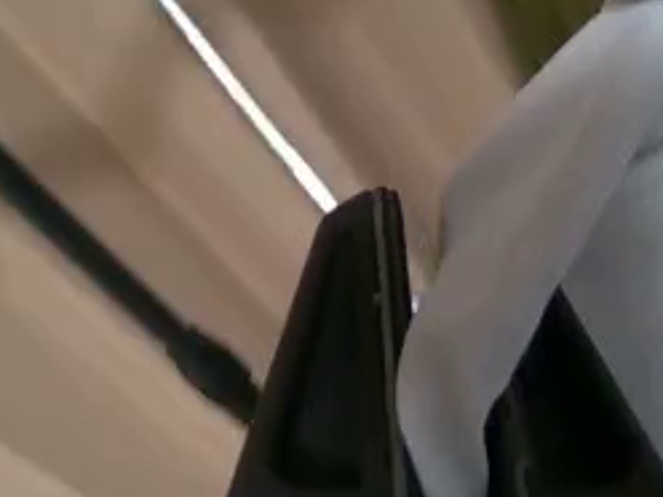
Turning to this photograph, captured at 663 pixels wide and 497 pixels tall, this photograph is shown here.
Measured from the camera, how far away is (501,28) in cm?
77.5

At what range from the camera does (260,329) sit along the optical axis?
2.777 feet

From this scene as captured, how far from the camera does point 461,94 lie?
78.4 cm

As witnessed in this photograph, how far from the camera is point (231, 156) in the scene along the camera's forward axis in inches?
28.41

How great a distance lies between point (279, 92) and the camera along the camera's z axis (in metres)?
0.704

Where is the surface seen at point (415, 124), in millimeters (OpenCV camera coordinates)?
(77, -112, 779)

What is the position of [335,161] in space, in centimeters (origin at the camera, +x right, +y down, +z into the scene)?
(0.5, -7.6, 76.2)

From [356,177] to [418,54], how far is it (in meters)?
0.121

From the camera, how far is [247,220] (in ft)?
2.503

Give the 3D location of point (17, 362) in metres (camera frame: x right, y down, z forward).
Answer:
(-0.277, 0.101, 0.770)

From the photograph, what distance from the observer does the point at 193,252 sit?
764mm

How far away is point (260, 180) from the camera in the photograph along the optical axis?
74.4 cm

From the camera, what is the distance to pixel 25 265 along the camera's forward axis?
0.713 metres

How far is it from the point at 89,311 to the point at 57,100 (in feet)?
0.662

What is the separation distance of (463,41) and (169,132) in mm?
267
